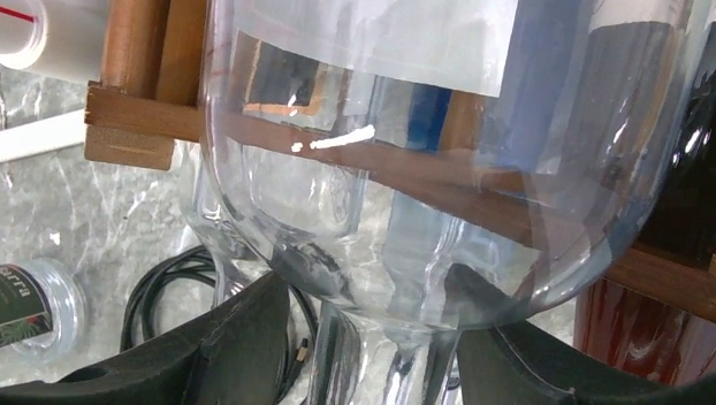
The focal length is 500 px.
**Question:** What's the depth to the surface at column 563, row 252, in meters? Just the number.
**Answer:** 0.093

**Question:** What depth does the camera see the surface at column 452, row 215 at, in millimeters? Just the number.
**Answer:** 91

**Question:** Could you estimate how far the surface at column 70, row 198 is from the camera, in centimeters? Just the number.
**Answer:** 44.4

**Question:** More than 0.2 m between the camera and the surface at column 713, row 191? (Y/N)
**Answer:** N.

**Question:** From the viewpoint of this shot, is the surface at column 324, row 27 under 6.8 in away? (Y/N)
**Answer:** Y.

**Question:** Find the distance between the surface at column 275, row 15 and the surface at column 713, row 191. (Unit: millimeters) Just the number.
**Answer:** 131

